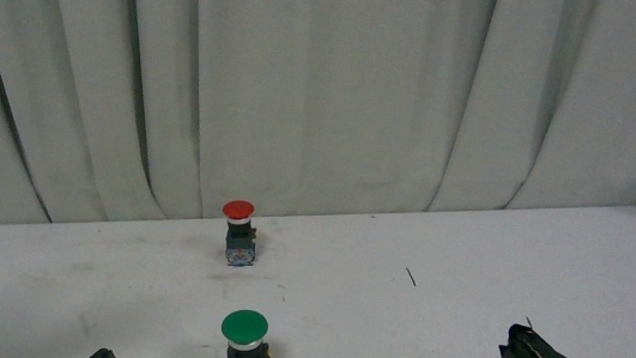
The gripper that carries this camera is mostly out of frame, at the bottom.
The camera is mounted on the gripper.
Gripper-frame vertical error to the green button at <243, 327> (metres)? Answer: Down by 0.186 metres.
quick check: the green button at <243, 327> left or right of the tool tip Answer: Left.
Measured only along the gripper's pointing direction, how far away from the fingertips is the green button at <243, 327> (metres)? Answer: Around 0.230 metres.
